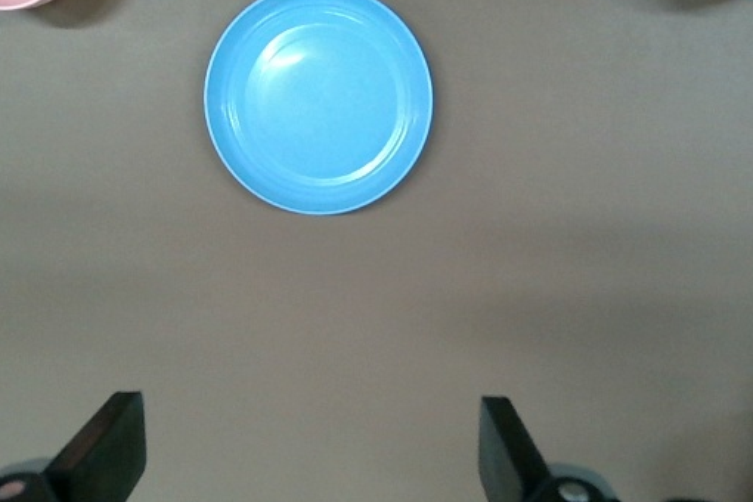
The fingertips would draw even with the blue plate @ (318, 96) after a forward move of 14.4 inches.
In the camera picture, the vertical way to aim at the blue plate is up.
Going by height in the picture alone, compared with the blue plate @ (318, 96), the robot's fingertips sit lower.
